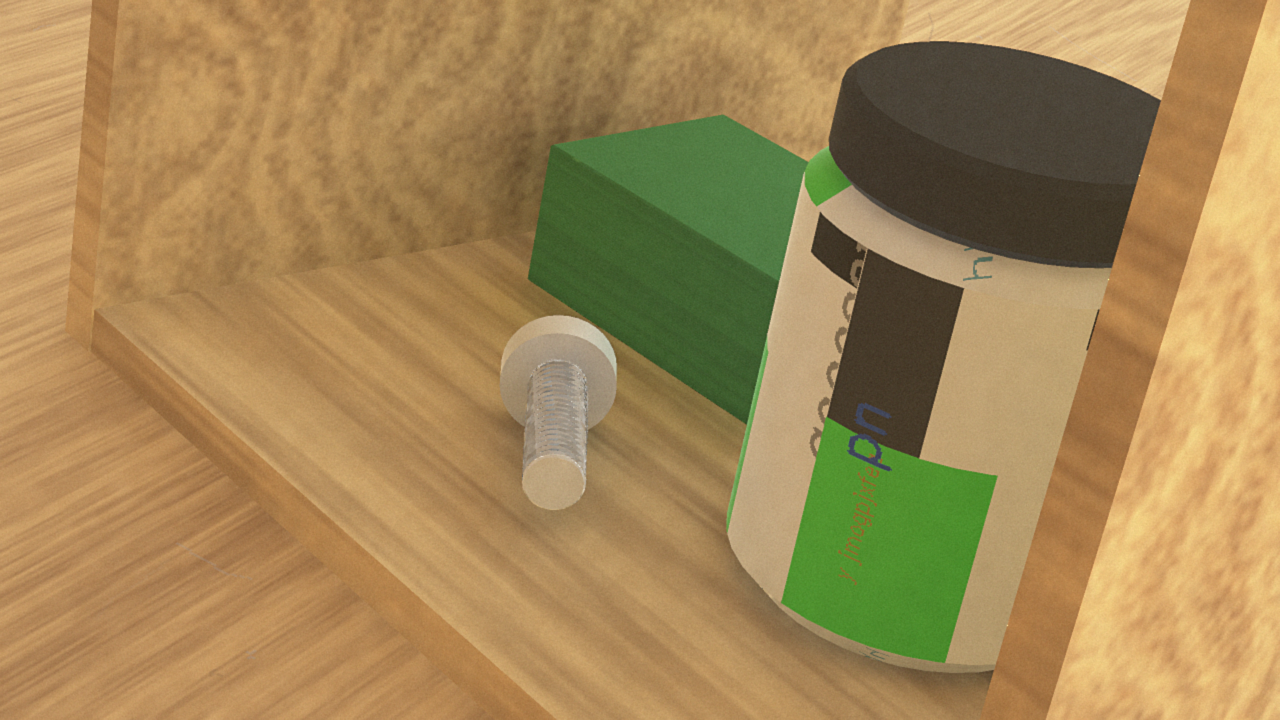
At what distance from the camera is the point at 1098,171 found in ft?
1.305

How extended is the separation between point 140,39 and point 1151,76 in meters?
0.403

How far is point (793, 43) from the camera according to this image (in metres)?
0.600

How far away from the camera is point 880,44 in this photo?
62.2 centimetres

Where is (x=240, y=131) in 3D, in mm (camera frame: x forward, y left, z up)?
(503, 81, 46)

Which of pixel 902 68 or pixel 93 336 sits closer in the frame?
pixel 902 68

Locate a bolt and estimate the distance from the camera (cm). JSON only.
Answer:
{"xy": [557, 402], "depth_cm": 46.4}

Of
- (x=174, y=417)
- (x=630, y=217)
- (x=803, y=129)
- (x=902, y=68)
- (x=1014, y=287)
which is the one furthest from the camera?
(x=803, y=129)

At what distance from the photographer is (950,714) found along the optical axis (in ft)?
1.395

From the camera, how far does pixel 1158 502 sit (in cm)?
31.3

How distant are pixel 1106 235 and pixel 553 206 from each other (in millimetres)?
169

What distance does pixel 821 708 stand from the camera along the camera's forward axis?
0.420 metres

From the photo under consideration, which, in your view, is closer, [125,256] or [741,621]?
[741,621]

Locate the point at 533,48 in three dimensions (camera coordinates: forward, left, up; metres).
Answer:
(0.545, 0.023, 0.069)

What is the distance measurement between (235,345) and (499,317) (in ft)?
0.200

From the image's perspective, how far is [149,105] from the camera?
1.594 feet

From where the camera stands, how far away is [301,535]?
45.4 centimetres
